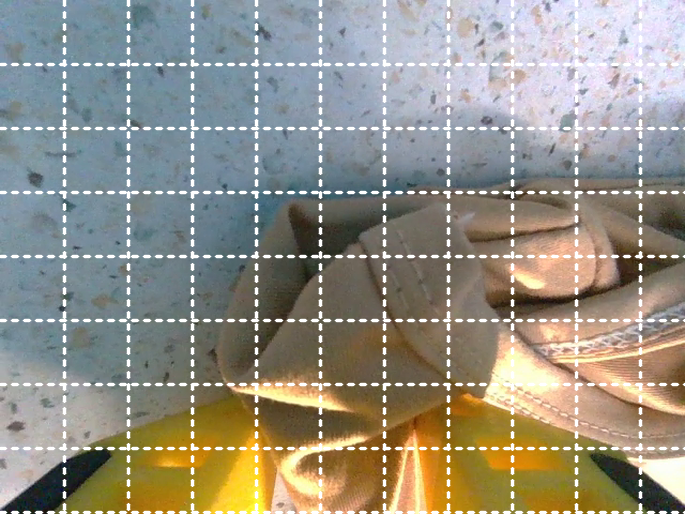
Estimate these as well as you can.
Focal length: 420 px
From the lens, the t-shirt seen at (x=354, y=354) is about fifty-eight millimetres away.
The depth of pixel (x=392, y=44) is seventy-two millimetres.
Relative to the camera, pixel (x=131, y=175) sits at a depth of sixty-five millimetres.
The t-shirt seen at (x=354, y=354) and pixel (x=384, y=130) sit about forty-three millimetres from each other.
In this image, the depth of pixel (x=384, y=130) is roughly seventy-eight millimetres.
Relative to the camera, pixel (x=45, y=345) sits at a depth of seventy millimetres.
